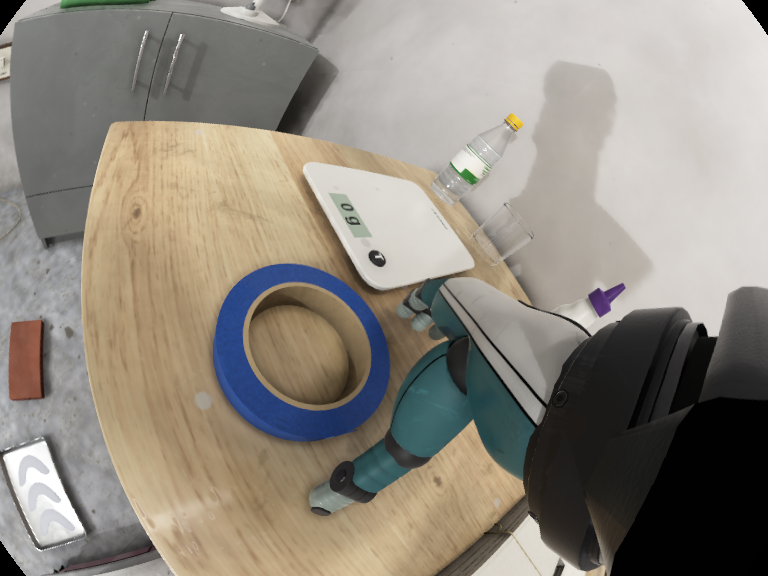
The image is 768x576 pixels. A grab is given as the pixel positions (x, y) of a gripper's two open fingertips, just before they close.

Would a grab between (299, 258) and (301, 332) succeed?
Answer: Yes

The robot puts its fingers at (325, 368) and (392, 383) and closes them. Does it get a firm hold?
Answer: Yes

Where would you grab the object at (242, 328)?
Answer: [[232, 278], [274, 325]]

